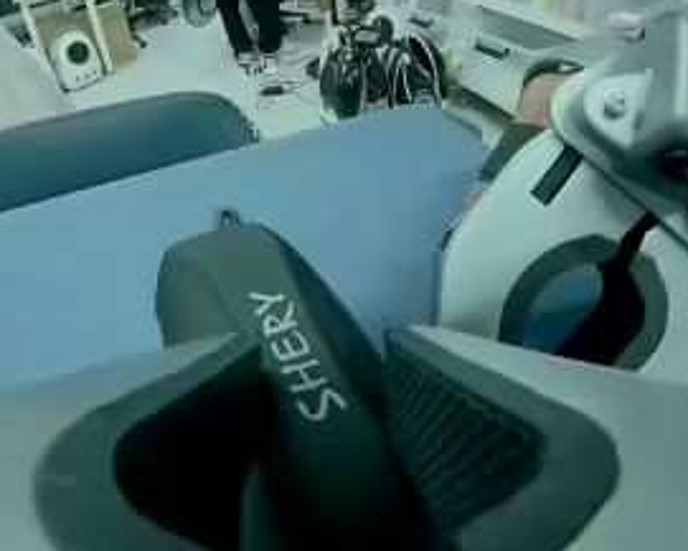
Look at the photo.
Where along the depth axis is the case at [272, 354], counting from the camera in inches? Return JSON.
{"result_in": 4.7}
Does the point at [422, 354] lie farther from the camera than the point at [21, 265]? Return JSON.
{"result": false}
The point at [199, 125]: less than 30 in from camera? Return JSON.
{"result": true}
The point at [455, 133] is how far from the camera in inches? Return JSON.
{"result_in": 11.3}
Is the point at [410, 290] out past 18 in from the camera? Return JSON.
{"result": false}
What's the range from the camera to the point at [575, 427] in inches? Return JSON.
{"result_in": 2.0}
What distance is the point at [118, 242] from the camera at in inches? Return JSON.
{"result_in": 8.7}
